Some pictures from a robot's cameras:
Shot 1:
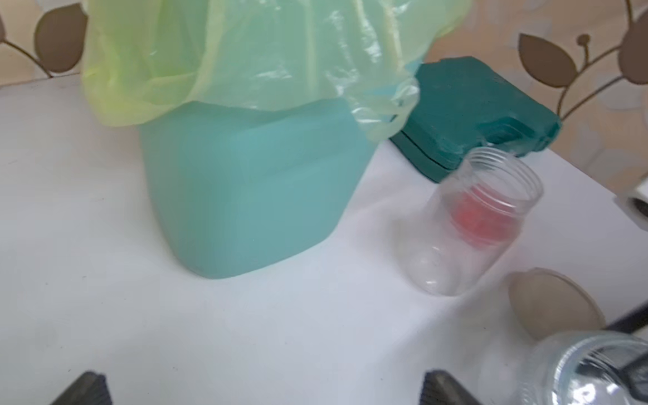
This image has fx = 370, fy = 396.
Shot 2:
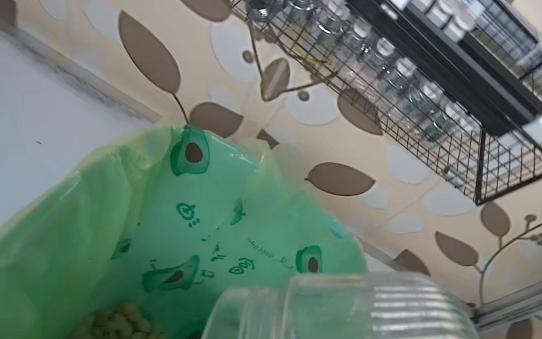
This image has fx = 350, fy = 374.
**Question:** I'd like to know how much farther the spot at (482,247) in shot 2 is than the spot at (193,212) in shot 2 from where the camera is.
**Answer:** 8.4 inches

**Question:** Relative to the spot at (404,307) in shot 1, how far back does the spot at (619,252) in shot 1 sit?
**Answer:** 5.4 inches

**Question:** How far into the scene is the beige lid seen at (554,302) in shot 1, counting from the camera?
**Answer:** 16.3 inches

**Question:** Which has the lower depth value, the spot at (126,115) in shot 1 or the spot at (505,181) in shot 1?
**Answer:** the spot at (126,115) in shot 1

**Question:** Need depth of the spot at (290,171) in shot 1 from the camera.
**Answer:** 10.0 inches

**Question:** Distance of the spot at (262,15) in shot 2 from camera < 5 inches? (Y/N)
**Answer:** N

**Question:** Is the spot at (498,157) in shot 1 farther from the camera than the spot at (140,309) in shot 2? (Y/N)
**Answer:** N

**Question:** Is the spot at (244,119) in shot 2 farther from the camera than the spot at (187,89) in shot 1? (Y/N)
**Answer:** Y

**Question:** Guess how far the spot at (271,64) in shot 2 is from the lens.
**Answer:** 19.5 inches

